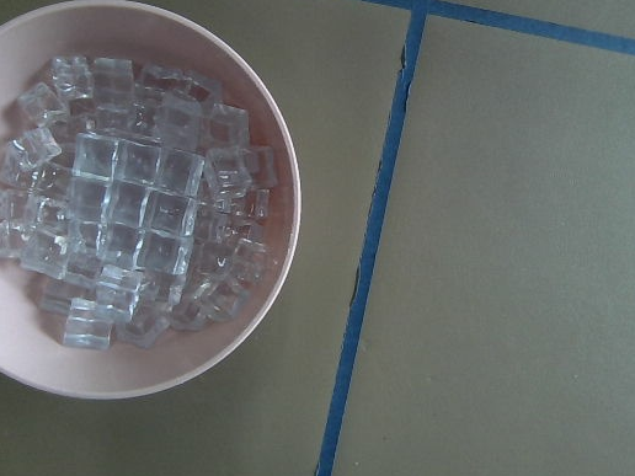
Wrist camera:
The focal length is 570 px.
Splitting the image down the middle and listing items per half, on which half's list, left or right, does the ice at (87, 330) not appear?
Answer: right
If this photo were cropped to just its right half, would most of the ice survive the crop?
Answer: no
